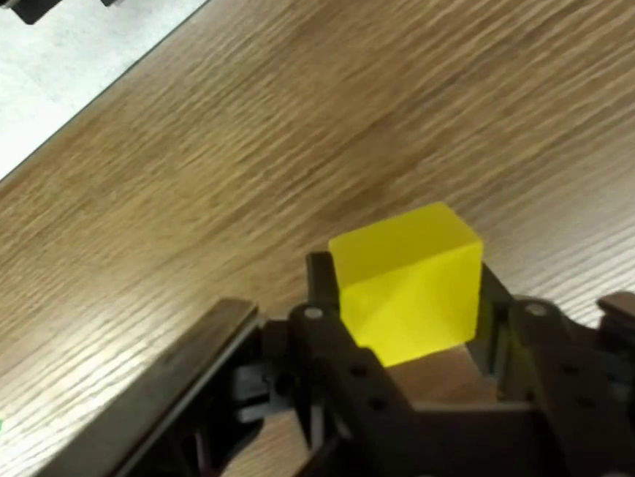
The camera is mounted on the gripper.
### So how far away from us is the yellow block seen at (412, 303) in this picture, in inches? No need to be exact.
Looks like 6 in.

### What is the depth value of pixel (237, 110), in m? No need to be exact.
I'd say 0.18 m.

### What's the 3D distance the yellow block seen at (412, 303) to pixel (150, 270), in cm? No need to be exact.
I get 11 cm.

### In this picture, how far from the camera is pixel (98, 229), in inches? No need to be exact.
Roughly 8 in.

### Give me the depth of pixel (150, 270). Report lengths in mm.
That's 206 mm.

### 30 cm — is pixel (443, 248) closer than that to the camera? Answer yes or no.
yes

